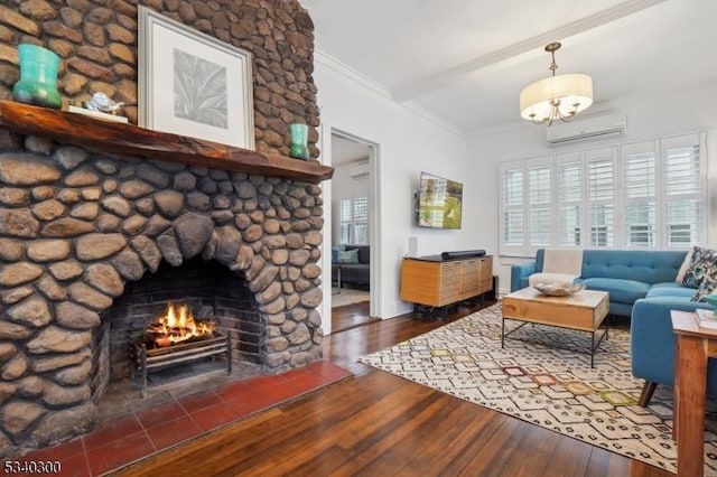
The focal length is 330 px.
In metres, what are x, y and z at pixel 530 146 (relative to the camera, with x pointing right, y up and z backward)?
(2.72, 1.46, -5.19)

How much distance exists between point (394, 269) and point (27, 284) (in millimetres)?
3417

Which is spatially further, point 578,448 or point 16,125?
point 578,448

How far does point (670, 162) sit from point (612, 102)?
106 centimetres

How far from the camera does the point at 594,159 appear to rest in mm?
4648

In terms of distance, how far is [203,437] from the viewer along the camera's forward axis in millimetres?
1644

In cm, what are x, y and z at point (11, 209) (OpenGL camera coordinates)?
(-150, 12, -142)

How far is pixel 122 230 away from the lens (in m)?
1.72

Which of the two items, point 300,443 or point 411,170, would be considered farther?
point 411,170

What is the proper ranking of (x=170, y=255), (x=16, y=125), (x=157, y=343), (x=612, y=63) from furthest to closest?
(x=612, y=63) > (x=157, y=343) > (x=170, y=255) > (x=16, y=125)

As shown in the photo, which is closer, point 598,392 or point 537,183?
point 598,392

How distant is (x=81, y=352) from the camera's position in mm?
1603

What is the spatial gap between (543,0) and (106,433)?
3926 mm

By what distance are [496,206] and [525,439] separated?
14.7ft

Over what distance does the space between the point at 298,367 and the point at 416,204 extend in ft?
9.25

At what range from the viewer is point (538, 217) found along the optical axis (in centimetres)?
514

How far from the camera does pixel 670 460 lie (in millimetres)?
1455

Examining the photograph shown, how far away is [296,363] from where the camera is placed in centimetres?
246

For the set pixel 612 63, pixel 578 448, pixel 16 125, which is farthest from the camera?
pixel 612 63

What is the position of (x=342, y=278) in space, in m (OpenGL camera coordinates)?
(-0.32, -0.78, -6.48)

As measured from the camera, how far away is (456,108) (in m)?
4.69

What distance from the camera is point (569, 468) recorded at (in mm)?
1427

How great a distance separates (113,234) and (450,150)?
193 inches
